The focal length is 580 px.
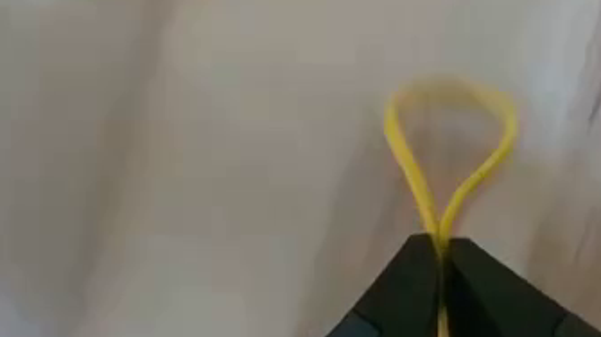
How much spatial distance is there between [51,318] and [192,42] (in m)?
0.08

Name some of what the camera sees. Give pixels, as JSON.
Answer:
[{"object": "yellow rubber band", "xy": [449, 147]}]

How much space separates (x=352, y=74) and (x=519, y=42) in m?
0.04

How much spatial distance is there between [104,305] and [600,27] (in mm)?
130

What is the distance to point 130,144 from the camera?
0.15 metres

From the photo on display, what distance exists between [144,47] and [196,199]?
0.128ft

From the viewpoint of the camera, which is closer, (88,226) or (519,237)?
(519,237)

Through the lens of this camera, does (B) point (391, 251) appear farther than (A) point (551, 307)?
Yes

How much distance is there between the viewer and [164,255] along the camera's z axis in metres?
0.14

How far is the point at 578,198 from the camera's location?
11.5 centimetres

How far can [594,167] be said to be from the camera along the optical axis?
4.48 inches

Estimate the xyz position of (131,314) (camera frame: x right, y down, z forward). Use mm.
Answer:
(-39, 35, 146)

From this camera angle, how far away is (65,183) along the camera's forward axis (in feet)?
0.50

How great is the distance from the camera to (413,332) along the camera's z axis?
68mm

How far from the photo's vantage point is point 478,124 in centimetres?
12.1

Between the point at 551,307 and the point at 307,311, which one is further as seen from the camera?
the point at 307,311

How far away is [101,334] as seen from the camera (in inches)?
5.83

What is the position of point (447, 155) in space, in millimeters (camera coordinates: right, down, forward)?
(32, -3, 123)
